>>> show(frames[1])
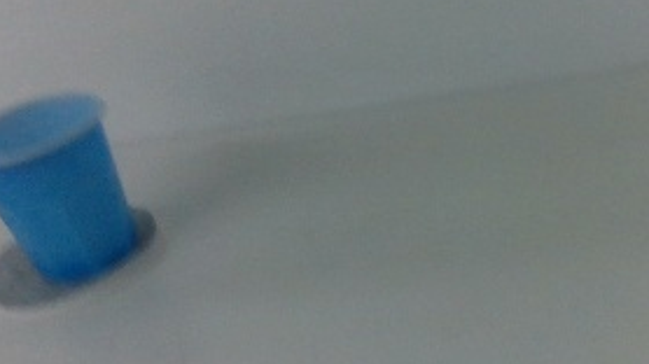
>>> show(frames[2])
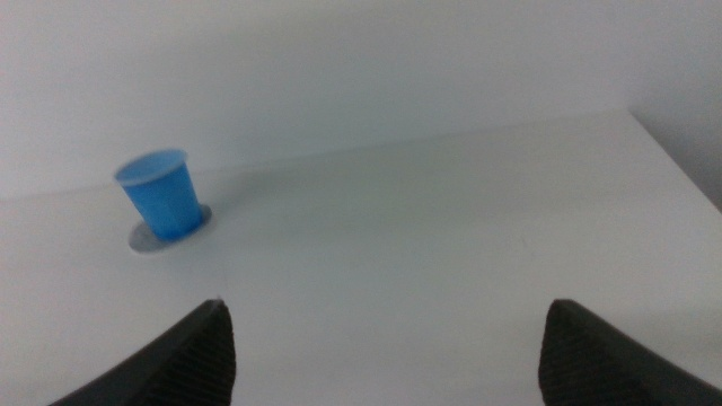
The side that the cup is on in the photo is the left.
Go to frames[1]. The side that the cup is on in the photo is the left.
